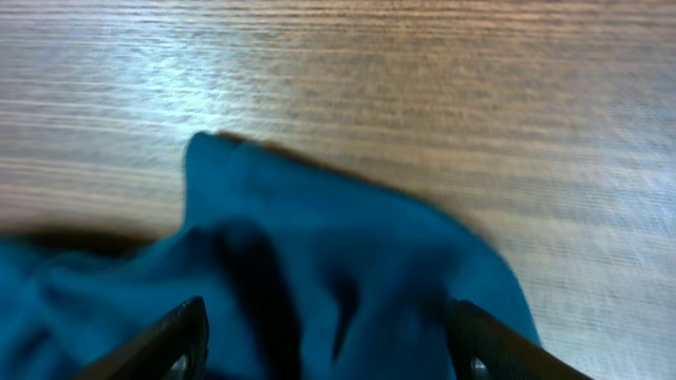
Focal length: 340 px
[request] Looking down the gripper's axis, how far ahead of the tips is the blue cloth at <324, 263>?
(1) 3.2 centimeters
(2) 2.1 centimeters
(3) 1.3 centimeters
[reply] 1
